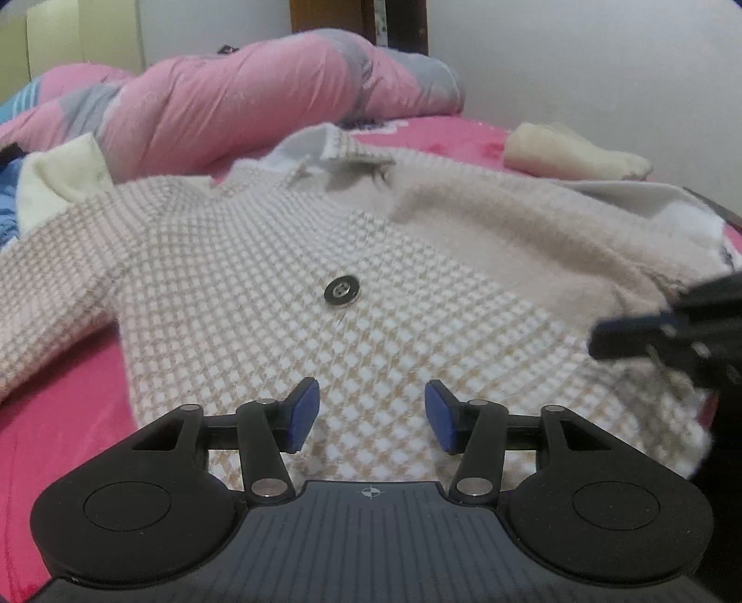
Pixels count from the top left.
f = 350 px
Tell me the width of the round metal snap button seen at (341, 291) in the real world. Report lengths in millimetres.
approx. 27 mm

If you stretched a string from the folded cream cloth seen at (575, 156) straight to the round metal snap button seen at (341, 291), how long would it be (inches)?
approx. 17.4 in

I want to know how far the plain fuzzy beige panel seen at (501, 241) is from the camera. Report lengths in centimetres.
approx. 28.0 cm

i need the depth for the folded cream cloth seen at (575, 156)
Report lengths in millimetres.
approx. 438 mm

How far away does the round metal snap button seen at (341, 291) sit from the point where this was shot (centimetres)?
approx. 25.1 cm

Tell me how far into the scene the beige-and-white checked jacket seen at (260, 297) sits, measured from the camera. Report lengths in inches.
approx. 10.5 in

